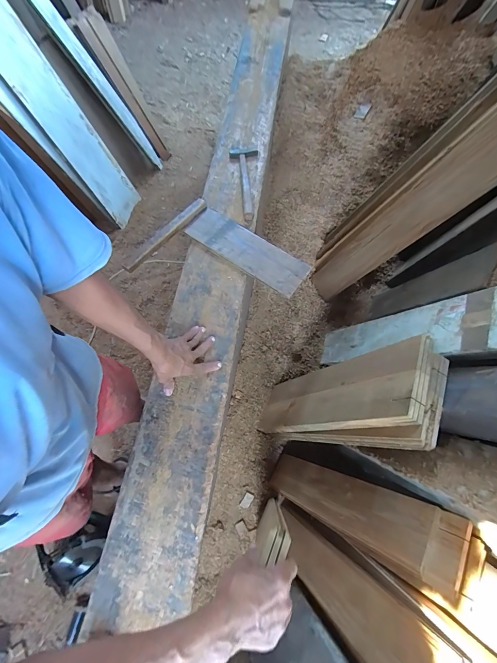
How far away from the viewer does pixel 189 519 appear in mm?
608

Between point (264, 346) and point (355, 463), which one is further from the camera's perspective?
point (264, 346)

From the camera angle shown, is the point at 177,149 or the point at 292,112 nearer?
the point at 292,112

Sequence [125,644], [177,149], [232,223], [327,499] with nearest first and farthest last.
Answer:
[125,644], [327,499], [232,223], [177,149]

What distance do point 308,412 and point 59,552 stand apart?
0.89m

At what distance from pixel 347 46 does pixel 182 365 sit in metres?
2.67

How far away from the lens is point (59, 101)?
131.7cm

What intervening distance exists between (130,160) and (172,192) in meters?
0.26

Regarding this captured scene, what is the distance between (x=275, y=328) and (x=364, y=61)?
1.11 meters

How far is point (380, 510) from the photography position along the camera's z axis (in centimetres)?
64.2

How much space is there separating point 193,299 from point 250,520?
0.76 metres

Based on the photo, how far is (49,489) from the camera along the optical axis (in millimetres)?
514

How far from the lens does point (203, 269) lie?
82.8cm

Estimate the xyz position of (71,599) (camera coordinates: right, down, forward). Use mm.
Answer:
(-588, 894, 1027)

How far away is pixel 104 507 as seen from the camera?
1155mm

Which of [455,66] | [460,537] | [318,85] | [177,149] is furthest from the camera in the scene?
[177,149]

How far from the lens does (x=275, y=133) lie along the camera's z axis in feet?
4.33

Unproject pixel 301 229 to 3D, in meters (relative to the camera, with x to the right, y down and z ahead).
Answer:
(0.213, -0.413, 1.243)

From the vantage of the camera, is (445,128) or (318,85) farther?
(318,85)

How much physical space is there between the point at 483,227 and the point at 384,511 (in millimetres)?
772

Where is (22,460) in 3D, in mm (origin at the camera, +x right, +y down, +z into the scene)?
(-248, 142, 340)

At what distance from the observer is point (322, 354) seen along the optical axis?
1121 millimetres

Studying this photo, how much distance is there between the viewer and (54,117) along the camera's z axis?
131.4 centimetres
